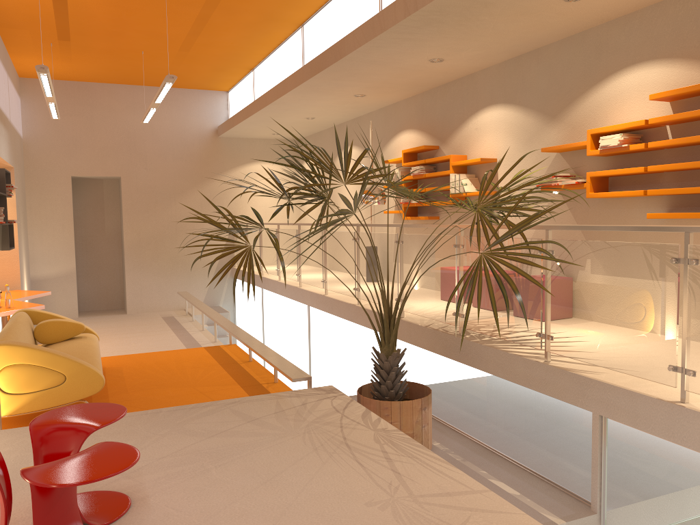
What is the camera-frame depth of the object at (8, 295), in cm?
722.3
